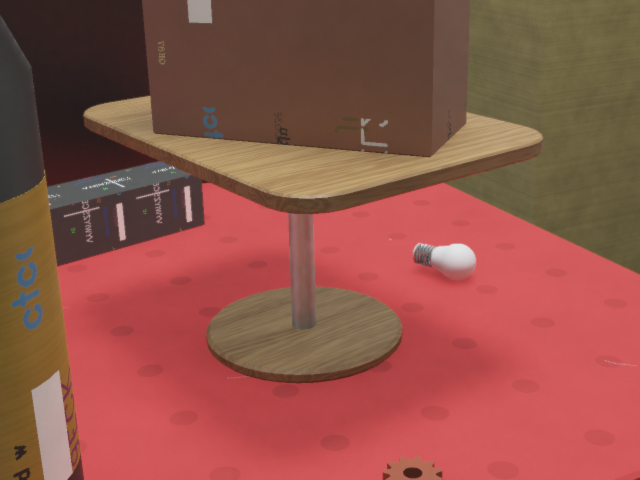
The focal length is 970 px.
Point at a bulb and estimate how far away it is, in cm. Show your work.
Location: (447, 259)
Opposite edges: (413, 260), (475, 262)
Apparent size = √((475 - 413)² + (262 - 260)²) = 62 px
Real size ≈ 4.1 cm
Distance from the camera = focal length × real size / apparent size = 970 × 4.1 / 62 = 64.1 cm
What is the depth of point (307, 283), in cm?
52.8
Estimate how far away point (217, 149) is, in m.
0.454
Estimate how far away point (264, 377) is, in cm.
49.8
